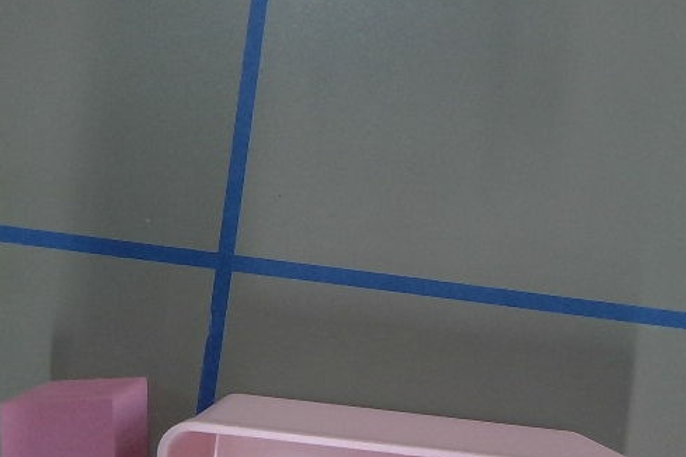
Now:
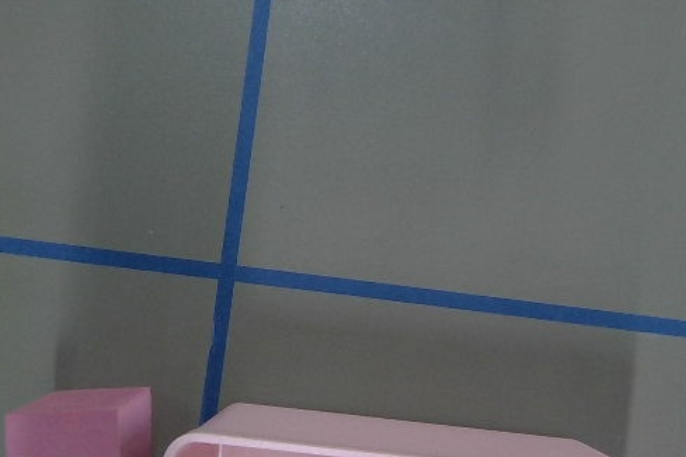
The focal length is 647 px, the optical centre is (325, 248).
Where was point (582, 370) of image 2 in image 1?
[582, 362]
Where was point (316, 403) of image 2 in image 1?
[313, 393]
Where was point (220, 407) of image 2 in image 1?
[218, 397]
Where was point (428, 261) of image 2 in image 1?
[427, 251]
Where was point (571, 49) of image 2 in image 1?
[573, 37]
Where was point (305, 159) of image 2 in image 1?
[303, 147]
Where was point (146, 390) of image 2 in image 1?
[143, 379]
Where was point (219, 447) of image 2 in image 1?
[216, 437]
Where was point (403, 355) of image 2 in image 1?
[401, 346]
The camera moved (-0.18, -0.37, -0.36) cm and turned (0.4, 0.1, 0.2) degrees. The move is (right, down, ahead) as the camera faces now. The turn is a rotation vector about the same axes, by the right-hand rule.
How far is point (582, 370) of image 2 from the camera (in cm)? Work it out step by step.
Match in image 1: (582, 362)
Lens distortion: small
Without the rotation = (582, 362) rotated by (-0.4, -0.1, -0.2) degrees = (581, 366)
Parallax in y = 366 − 370 = -4 px, too small to triangulate
Depth ≈ 40.2 cm
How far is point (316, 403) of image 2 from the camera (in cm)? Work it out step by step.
Match in image 1: (313, 393)
Lens distortion: small
Without the rotation = (313, 393) rotated by (-0.4, -0.1, -0.2) degrees = (312, 398)
Parallax in y = 398 − 403 = -5 px, too small to triangulate
Depth ≈ 40.1 cm
